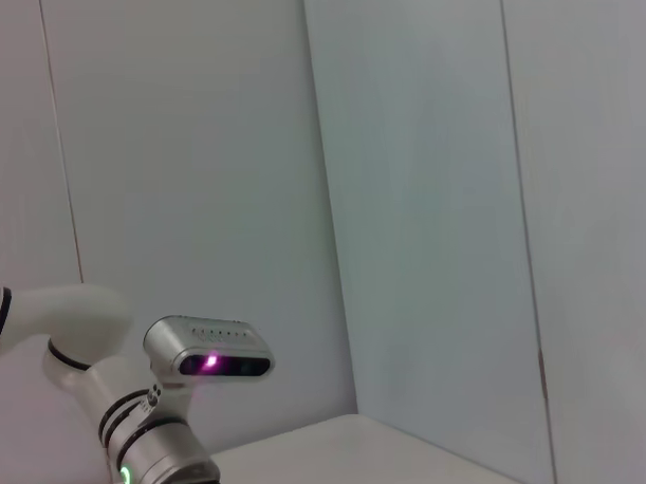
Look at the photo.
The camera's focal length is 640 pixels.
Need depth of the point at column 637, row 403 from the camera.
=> ~55.5 centimeters
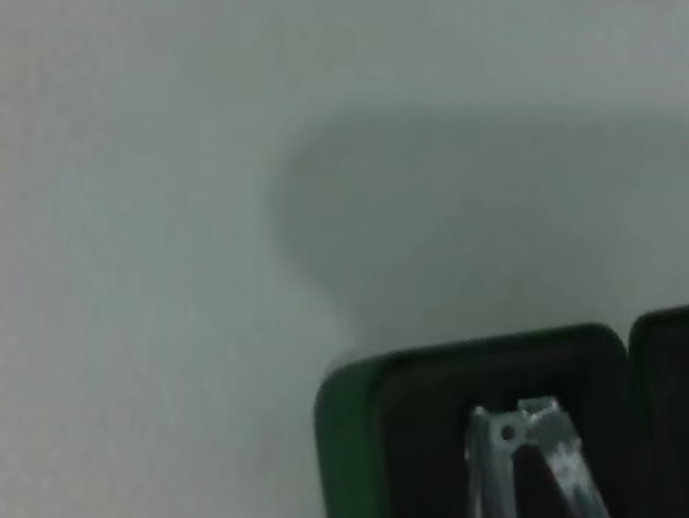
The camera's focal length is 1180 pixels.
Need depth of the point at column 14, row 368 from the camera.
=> ~20.3 centimeters
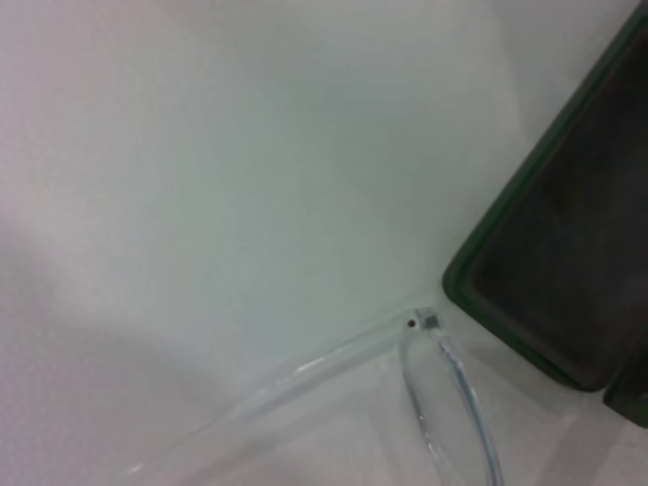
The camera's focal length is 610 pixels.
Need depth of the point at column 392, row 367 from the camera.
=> ~21.2 centimeters
